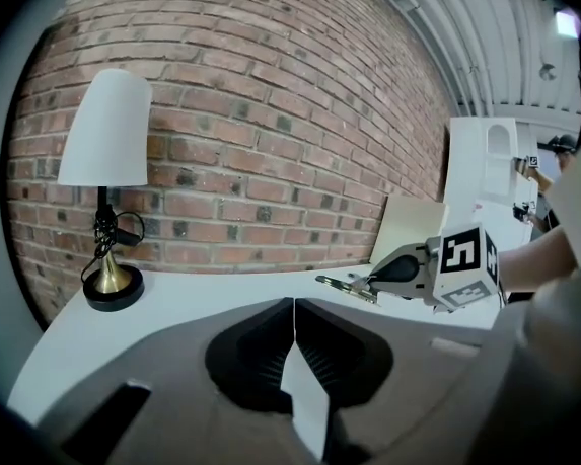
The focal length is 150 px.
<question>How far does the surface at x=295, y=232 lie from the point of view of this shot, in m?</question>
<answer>around 0.444 metres</answer>
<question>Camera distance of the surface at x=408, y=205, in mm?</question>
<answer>around 505 millimetres</answer>
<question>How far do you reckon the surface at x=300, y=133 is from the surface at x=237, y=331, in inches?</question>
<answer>around 16.8 inches</answer>
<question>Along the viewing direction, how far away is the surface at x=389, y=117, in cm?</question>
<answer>around 47.1 centimetres</answer>
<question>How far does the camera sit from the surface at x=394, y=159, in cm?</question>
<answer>around 55.1 centimetres</answer>
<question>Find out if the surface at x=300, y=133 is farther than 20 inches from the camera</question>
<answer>no</answer>
